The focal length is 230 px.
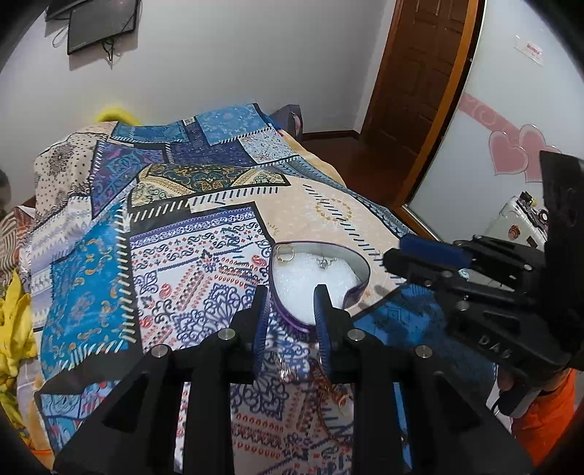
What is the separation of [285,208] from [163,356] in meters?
0.261

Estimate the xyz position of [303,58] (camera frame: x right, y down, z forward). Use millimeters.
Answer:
(79, -1239, 1211)

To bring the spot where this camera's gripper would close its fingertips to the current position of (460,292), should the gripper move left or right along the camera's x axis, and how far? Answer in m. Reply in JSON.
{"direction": "right", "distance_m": 0.090}

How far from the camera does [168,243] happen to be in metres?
0.228

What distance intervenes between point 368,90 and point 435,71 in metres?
0.723

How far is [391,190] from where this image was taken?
62.03 inches

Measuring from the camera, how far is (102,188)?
0.302 m

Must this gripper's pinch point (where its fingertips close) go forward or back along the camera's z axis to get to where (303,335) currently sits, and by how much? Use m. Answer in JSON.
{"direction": "forward", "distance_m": 0.053}

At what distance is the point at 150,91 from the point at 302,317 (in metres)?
1.357

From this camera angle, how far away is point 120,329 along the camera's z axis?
0.489 ft

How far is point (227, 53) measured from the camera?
949 millimetres

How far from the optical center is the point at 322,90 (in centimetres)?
150.3

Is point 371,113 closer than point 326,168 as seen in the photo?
No

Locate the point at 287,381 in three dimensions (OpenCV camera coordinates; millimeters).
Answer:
(-4, 121, 159)

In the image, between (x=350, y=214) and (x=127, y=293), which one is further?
(x=350, y=214)

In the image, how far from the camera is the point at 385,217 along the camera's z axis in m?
0.338

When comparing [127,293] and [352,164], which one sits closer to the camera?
[127,293]

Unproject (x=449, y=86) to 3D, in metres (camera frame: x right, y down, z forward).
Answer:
(0.727, -0.689, 0.673)

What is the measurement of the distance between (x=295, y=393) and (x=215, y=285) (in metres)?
0.130

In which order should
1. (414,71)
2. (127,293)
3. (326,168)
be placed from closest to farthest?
(127,293) < (326,168) < (414,71)

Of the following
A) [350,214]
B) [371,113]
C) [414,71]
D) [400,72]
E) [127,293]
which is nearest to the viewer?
[127,293]

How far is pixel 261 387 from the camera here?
150 millimetres

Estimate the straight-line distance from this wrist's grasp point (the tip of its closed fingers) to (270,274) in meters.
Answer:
0.072

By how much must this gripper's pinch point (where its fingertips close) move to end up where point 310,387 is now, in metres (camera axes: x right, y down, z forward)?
(0.015, 0.092, 0.026)

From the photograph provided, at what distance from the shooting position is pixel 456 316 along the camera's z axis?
82mm

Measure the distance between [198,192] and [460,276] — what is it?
29.3 cm
